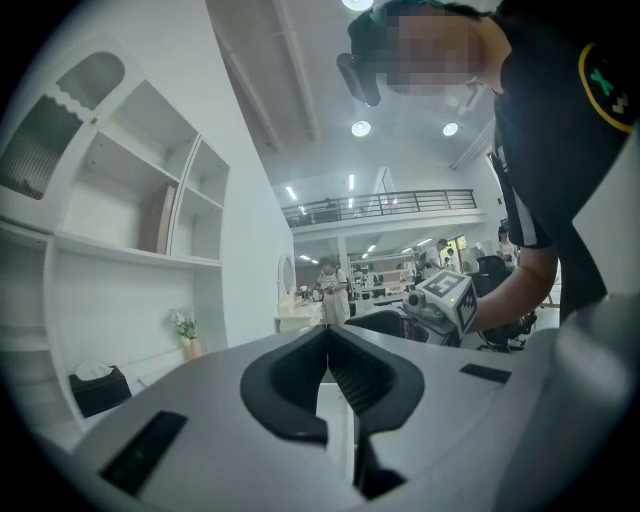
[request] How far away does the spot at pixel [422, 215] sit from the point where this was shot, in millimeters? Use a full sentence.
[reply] The distance from the camera to the spot at pixel [422, 215] is 4106mm.
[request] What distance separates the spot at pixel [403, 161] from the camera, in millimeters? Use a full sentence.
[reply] The estimated depth of the spot at pixel [403, 161] from the camera is 4478mm.
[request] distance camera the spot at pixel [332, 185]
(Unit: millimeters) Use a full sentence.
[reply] The spot at pixel [332, 185] appears at a camera distance of 5152mm.
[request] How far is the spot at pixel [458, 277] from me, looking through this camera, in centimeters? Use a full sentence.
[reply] Measured from the camera, the spot at pixel [458, 277] is 18.9cm away.
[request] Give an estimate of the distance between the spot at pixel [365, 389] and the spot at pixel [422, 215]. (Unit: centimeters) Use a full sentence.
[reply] The straight-line distance between the spot at pixel [365, 389] and the spot at pixel [422, 215] is 525.3cm.
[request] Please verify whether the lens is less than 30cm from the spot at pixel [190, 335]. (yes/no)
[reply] no
